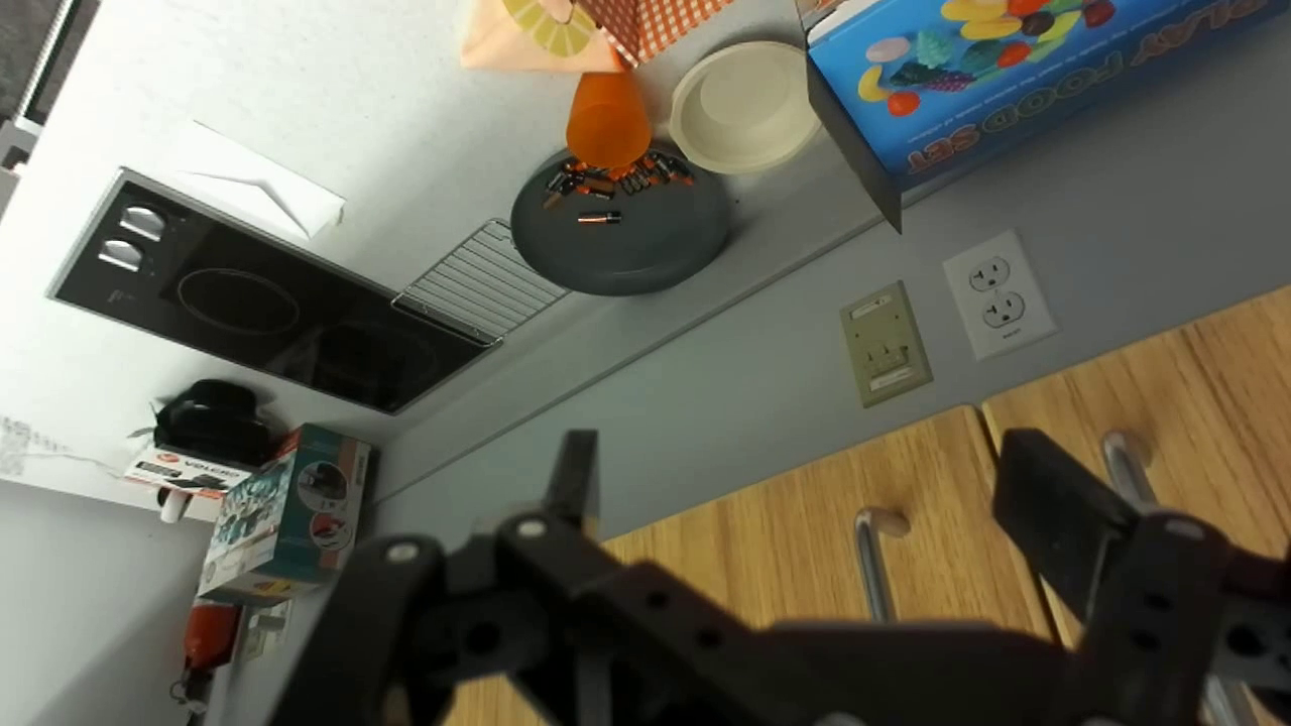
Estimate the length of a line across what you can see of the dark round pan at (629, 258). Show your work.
Actual span ~ 25.8 cm
Edge pixels: (512, 216), (726, 237)
Apparent span = sqrt((726 - 512)**2 + (237 - 216)**2) = 215 px
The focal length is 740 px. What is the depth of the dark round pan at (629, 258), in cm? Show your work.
Distance from the camera = focal length * actual span / apparent span = 740 * 25.8 / 215 = 88.8 cm
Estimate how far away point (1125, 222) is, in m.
0.612
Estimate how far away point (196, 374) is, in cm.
113.8
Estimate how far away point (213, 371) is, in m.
1.135
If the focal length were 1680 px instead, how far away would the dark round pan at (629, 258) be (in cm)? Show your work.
Distance from the camera = focal length * actual span / apparent span = 1680 * 25.8 / 215 = 201.6 cm
